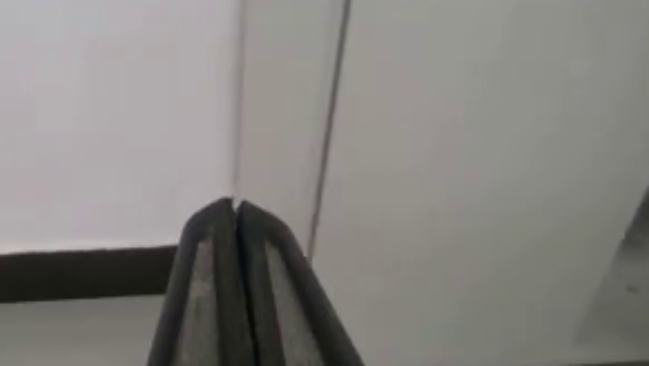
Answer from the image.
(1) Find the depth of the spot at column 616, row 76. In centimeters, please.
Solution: 49.1
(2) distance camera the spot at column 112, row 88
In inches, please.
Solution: 26.1
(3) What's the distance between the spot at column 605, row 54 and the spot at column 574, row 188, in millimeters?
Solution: 98
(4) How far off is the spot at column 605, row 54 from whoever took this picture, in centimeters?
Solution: 47.9
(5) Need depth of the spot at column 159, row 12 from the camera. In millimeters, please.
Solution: 640
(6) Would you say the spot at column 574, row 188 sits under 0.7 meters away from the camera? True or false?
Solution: True
